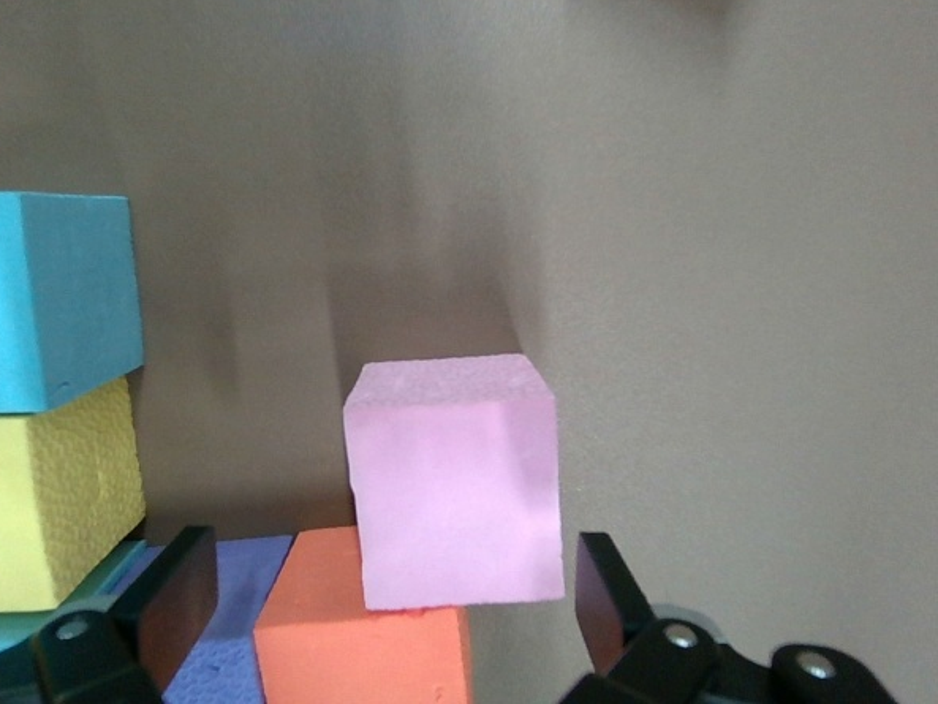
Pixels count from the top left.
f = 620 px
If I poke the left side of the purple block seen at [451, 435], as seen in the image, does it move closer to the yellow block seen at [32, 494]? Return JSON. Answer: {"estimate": "no"}
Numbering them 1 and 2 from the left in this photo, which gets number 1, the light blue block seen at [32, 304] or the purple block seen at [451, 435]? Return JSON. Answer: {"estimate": "the light blue block"}
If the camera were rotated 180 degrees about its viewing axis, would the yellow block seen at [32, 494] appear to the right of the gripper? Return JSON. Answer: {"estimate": "yes"}
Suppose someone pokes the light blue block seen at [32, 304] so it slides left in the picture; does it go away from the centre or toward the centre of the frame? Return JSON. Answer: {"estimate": "away from the centre"}
